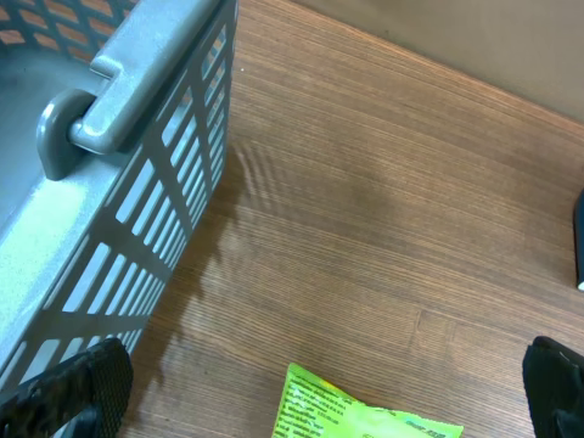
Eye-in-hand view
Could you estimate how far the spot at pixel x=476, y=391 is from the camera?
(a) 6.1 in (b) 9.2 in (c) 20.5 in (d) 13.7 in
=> d
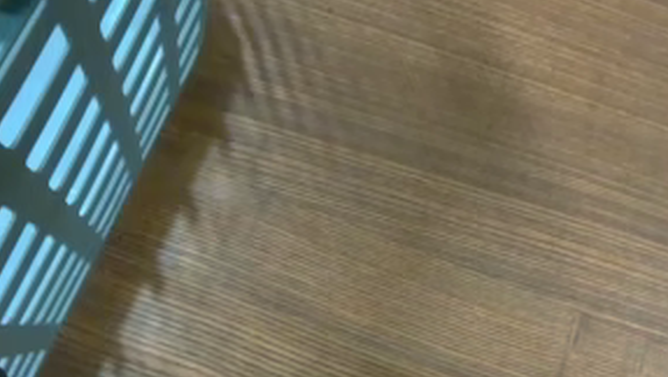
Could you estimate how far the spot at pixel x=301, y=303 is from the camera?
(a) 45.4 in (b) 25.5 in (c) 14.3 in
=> c
